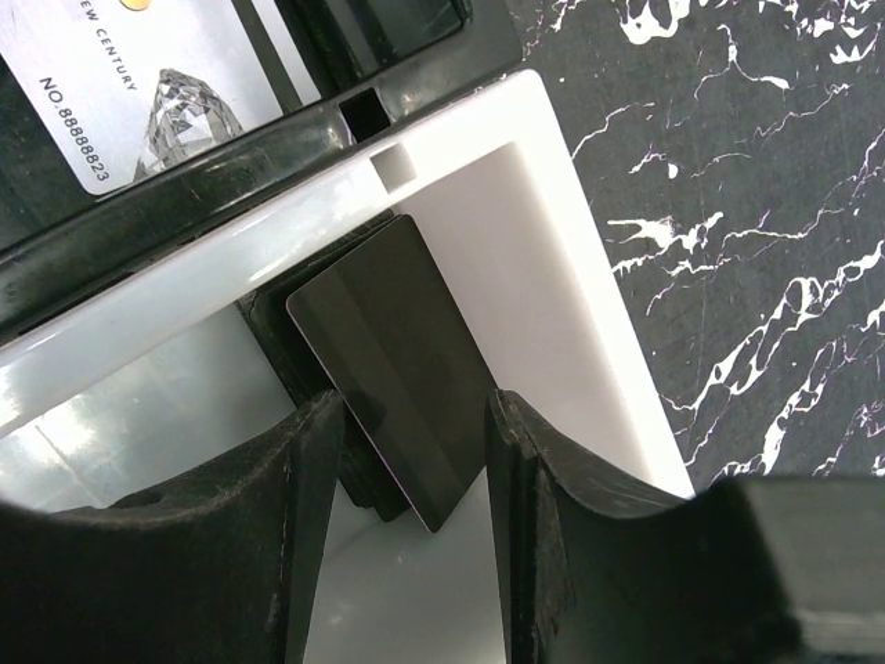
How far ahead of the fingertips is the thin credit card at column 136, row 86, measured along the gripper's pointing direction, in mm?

53 mm

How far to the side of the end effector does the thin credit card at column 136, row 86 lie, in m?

0.068 m to the left

